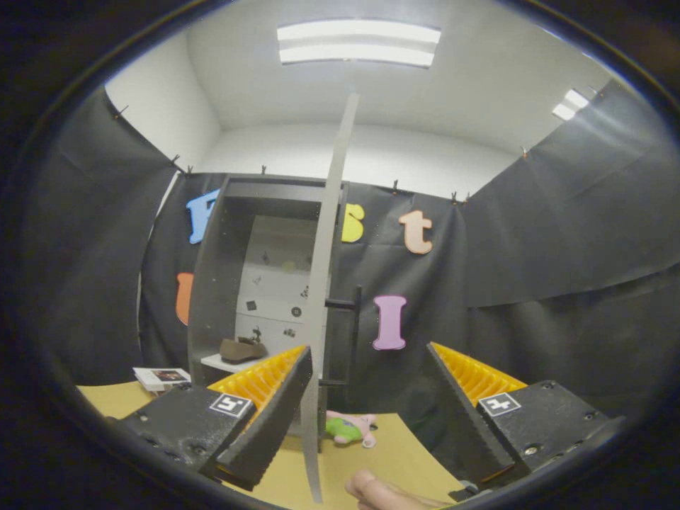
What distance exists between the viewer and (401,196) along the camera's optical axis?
46.70 inches

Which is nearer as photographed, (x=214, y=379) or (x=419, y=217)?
(x=214, y=379)

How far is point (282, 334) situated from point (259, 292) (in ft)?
0.66

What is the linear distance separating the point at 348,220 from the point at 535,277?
2.910ft

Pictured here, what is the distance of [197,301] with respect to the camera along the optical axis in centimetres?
54.8

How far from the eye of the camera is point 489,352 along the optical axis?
79.0 centimetres

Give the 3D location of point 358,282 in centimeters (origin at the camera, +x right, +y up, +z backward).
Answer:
(7.9, -13.8, -101.7)

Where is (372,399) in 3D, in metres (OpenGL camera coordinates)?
(0.127, -0.743, -0.842)

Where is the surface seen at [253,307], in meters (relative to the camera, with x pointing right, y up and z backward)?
(-0.332, -0.222, -0.824)

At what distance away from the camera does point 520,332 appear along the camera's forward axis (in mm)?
670

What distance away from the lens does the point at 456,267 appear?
3.445 feet

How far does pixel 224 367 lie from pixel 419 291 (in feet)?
2.83

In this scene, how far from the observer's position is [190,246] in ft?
3.41

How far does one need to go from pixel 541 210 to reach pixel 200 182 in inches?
68.42

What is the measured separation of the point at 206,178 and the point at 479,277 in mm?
1627

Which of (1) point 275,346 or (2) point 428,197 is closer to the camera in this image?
(1) point 275,346

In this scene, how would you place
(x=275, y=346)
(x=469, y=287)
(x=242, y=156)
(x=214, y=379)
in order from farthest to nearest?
(x=242, y=156)
(x=469, y=287)
(x=275, y=346)
(x=214, y=379)

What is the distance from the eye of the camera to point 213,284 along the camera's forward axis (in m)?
0.64

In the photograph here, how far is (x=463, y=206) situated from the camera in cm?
116.6

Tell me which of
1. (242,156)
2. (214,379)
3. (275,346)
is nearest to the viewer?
(214,379)

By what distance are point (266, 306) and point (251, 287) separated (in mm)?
104

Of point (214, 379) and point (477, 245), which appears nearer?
point (214, 379)

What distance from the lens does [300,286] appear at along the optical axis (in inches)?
34.00
